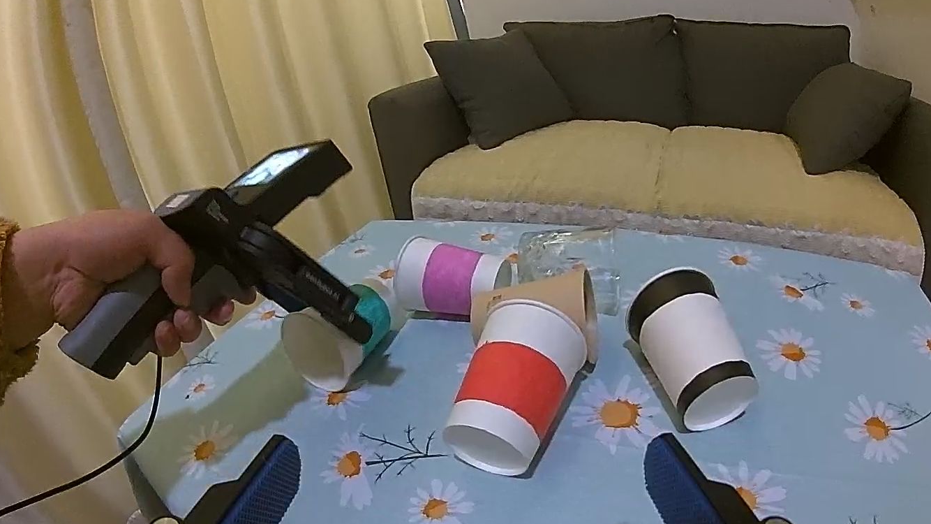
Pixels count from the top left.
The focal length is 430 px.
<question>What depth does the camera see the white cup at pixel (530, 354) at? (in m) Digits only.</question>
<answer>0.247</answer>
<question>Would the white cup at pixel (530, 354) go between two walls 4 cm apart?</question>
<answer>No.</answer>
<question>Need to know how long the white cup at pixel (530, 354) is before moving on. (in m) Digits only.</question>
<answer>0.109</answer>
